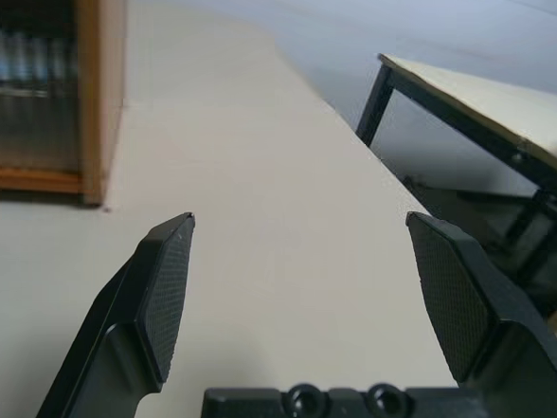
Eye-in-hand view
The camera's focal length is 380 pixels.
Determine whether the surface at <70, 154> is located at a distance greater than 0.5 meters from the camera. No.
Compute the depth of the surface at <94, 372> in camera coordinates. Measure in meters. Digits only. 0.061
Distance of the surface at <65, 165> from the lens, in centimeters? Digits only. 20.4
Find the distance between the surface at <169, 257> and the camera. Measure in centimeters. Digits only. 8.5
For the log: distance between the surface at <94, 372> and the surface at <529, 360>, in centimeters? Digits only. 7.5
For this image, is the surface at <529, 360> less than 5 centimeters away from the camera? No.
